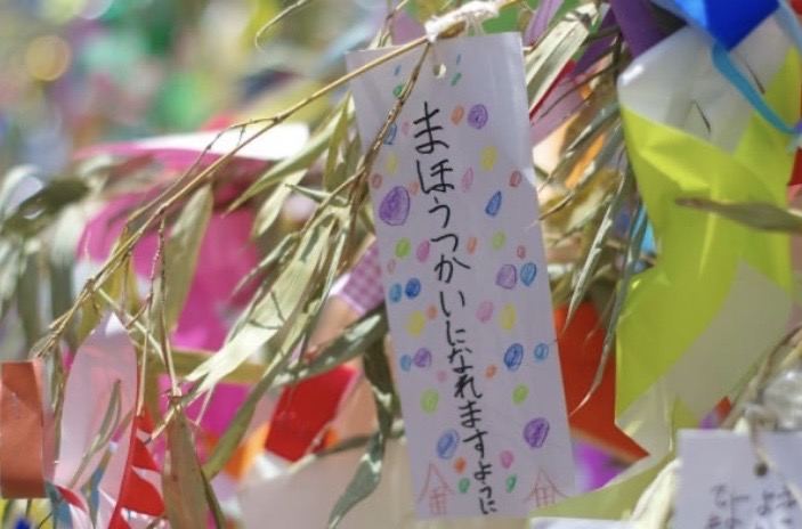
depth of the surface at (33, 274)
approx. 38.5 in
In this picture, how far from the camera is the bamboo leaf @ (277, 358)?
approx. 32.3 in
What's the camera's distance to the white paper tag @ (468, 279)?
approx. 30.5 in
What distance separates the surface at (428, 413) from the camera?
approx. 30.8 in
